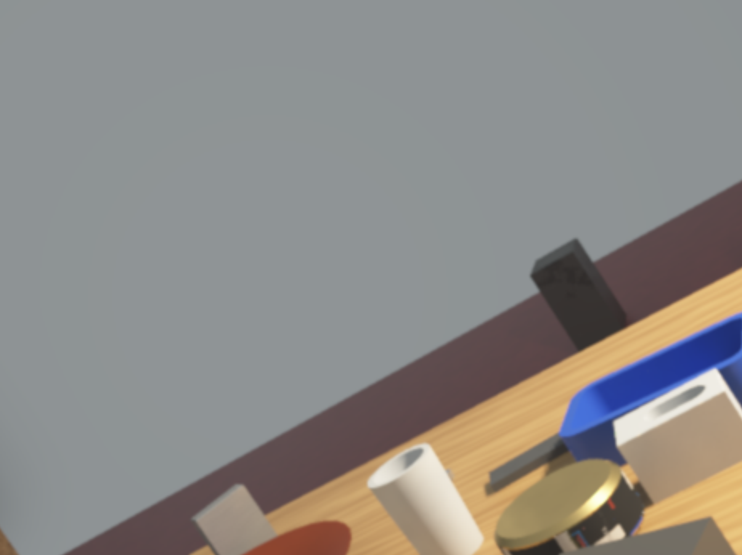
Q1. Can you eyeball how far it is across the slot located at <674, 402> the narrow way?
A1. Roughly 2.0 centimeters

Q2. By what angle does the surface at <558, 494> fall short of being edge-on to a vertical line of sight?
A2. Roughly 90 degrees

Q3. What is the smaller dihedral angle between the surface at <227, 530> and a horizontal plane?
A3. Roughly 90 degrees

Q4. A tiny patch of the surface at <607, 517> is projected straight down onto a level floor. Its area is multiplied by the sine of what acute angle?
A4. Roughly 0 degrees

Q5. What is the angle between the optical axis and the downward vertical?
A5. Roughly 83 degrees

